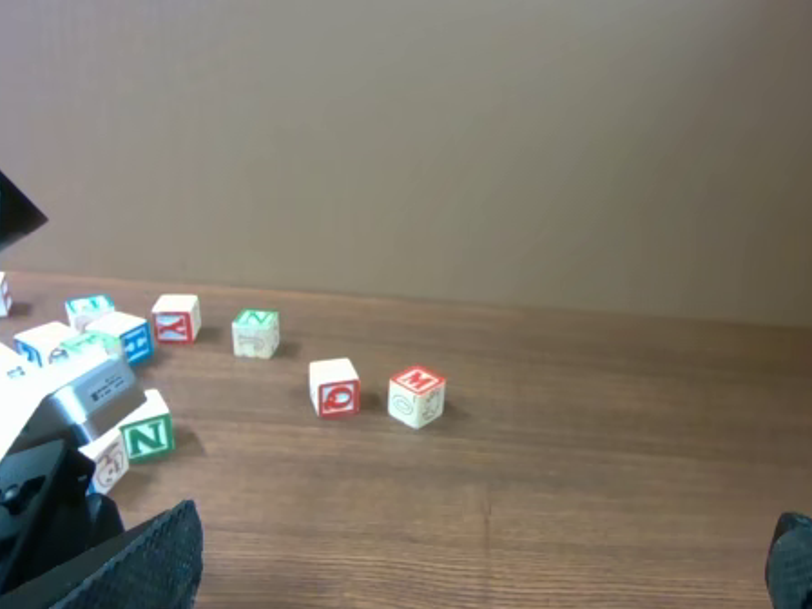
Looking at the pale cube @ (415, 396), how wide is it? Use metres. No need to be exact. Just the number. 0.04
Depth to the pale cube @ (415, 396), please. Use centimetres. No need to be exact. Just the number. 42
